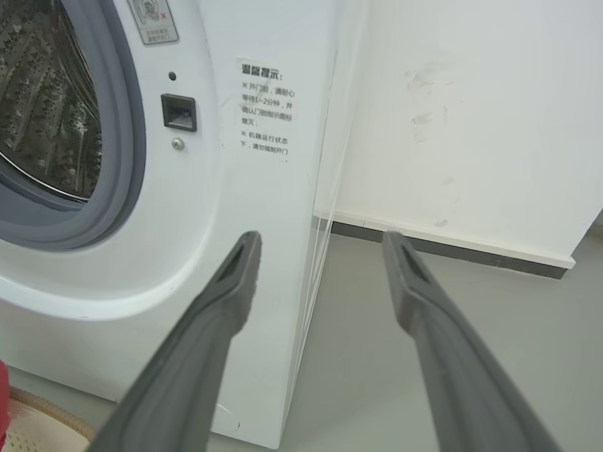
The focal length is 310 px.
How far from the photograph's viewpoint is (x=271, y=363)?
0.318m

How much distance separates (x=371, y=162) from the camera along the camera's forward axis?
818mm

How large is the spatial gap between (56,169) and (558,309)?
1.162 metres

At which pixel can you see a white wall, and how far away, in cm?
(482, 125), 70.6 cm

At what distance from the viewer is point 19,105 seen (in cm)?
52.5

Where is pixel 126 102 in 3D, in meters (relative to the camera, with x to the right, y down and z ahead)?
(-0.120, -0.085, 0.215)

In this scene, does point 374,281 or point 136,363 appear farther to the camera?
point 374,281

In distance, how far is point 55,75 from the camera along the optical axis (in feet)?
1.888

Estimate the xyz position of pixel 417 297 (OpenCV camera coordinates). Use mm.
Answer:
(31, 19, 82)

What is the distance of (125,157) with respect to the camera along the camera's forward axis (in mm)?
239

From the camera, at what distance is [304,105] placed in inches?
6.70

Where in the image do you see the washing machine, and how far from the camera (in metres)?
(218,188), 0.215 metres

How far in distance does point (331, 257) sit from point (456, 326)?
0.791m

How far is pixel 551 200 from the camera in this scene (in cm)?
75.5

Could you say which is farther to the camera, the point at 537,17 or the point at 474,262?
the point at 474,262

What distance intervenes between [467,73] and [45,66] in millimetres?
837

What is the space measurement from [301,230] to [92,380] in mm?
432

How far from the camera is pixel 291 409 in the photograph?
52.2 centimetres
